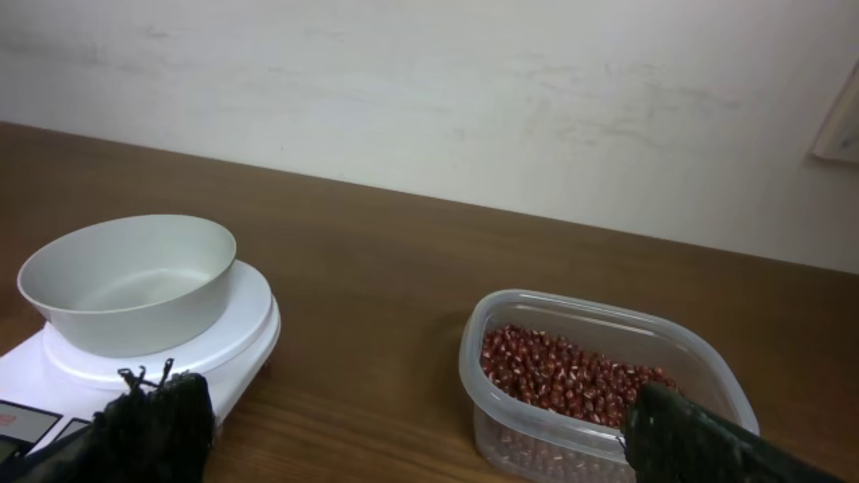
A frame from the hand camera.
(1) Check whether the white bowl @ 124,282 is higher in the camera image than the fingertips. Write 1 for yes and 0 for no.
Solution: 1
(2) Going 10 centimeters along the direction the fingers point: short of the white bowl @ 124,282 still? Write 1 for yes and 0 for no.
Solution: 1
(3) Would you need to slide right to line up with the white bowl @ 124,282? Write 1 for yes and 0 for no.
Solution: 0
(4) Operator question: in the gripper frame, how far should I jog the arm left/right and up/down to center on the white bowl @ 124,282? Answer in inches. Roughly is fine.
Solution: left 9; down 4
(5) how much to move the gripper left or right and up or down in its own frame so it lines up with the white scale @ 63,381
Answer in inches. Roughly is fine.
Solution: left 9; down 5
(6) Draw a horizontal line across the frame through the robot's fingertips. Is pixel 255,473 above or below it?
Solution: below
